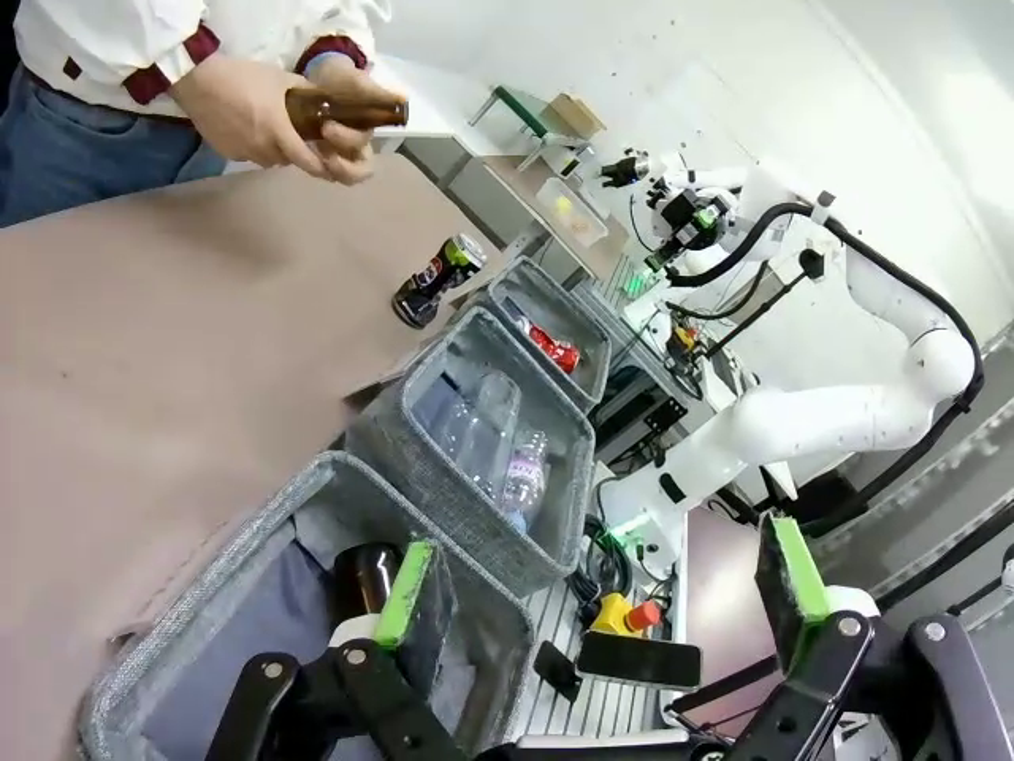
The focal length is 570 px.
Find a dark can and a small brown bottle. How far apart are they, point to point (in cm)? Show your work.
Dark can: at (460, 257), depth ~ 68.0 cm
Small brown bottle: at (311, 107), depth ~ 45.1 cm
Offset in the image plane ~ 15.1 cm
Depth offset = 68.0 - 45.1 = 22.9 cm
Straight-line distance = sqrt(offset in the image plane**2 + depth offset**2) = sqrt(15.1**2 + 22.9**2) = 27.4 cm
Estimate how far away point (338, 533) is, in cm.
43.7
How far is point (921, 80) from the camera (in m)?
2.203
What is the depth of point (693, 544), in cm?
110.1
